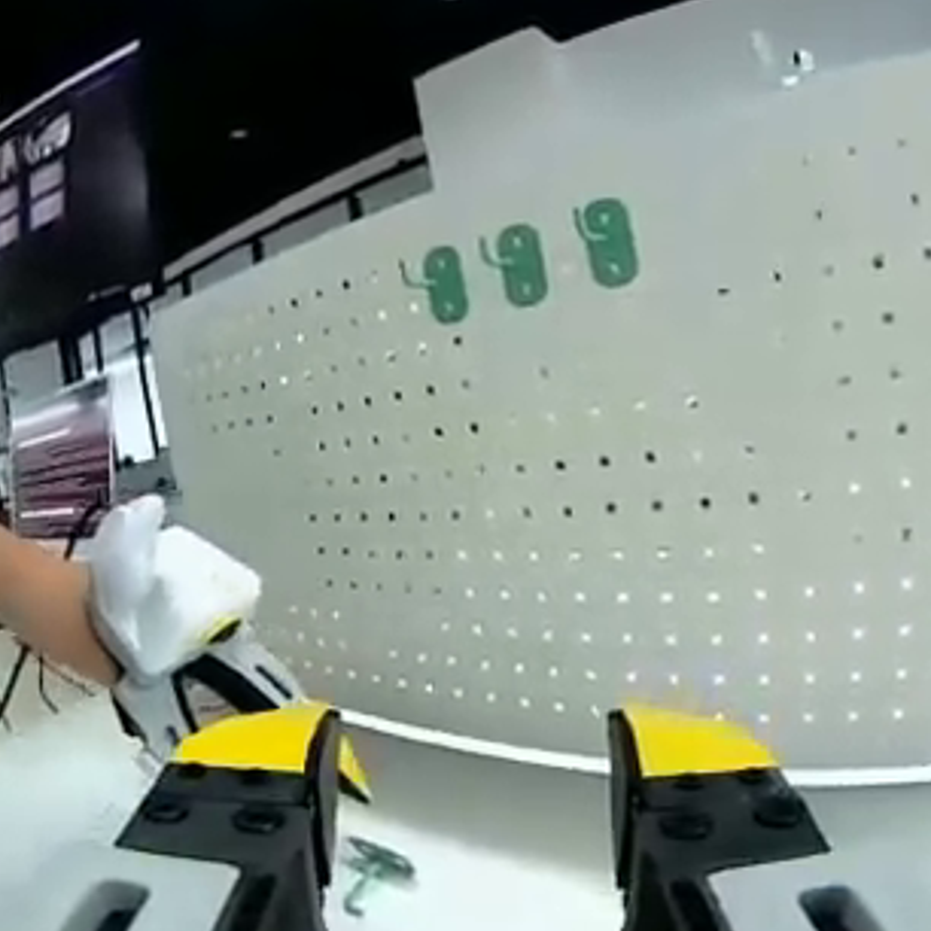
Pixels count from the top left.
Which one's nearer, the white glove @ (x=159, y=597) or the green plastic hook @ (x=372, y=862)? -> white glove
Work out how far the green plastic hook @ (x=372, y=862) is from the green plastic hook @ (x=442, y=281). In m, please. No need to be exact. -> 0.34
